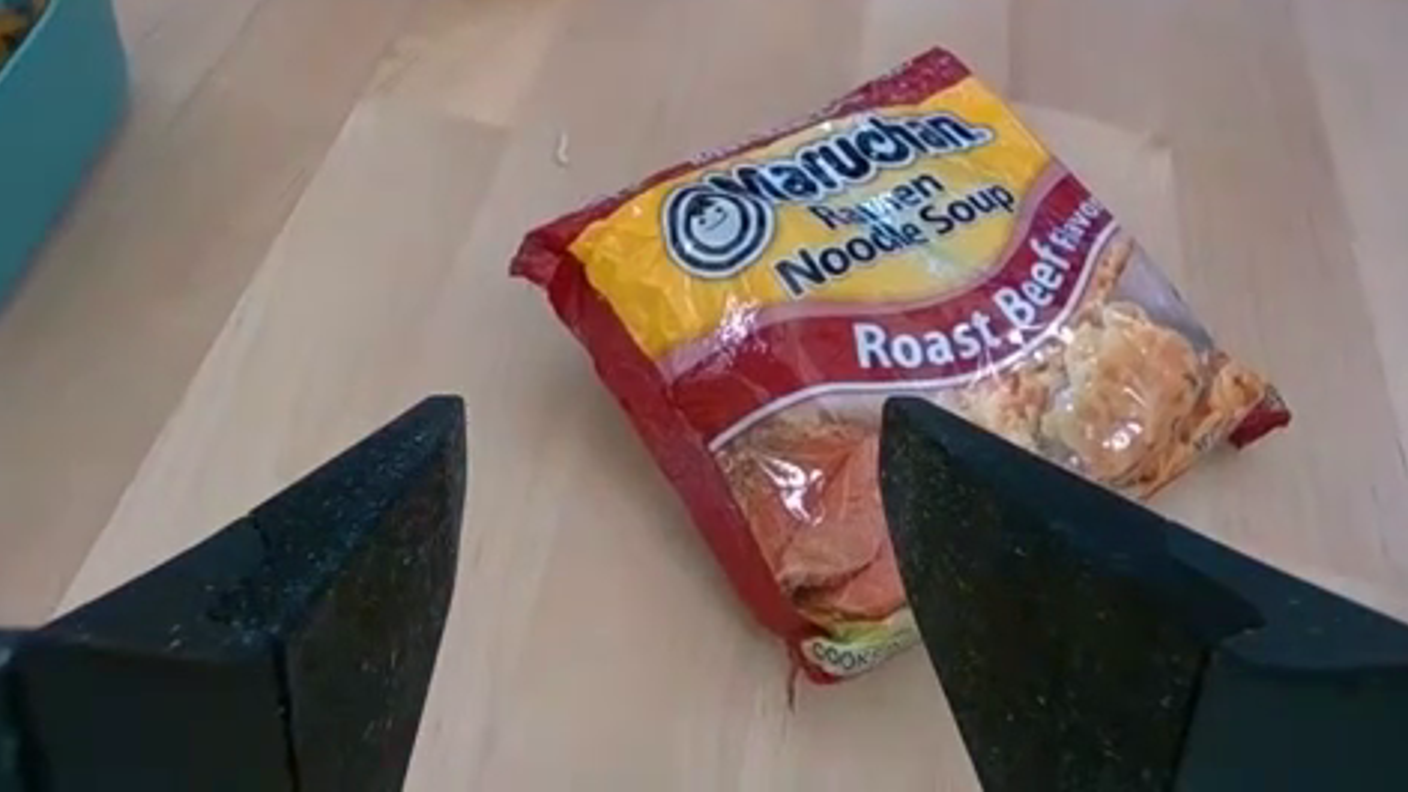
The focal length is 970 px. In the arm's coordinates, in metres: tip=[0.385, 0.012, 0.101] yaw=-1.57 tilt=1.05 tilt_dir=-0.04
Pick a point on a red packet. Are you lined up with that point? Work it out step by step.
Red packet: at (901, 360)
Where the gripper would land, going straight down: (600, 709)
Offset right in the image ≈ 0.058 m
Offset up in the image ≈ 0.054 m
Image right, in the arm's axes = (cos(yaw), sin(yaw)) = (cos(-1.57), sin(-1.57)) = (0.001, -1.000)
Image up, in the arm's axes = (-sin(yaw), cos(yaw)) = (1.000, 0.001)
Move = offset right · image right + offset up · image up = 0.058 · (0.001, -1.000) + 0.054 · (1.000, 0.001) = (0.054, -0.058) m
Goal = tip + move = (0.385, 0.012) + (0.054, -0.058) = (0.439, -0.046) m
Length of the move = √(0.054² + (-0.058)²) = 0.079 m
Lined up (within 0.02 m)? 0.079 ≥ 0.02, so no
